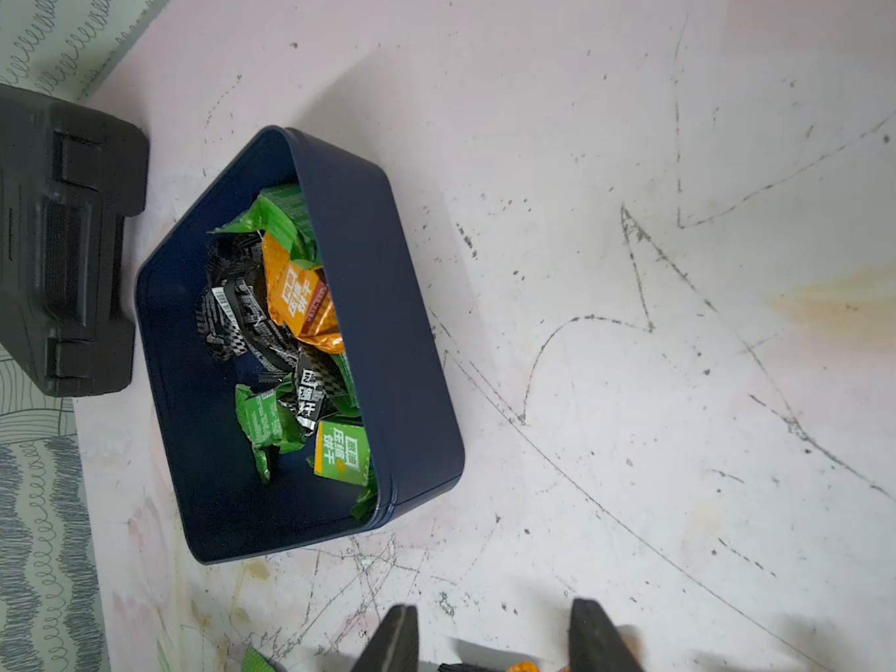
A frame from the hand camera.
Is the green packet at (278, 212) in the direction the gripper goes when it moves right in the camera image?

no

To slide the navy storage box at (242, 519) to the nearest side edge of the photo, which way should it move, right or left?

left

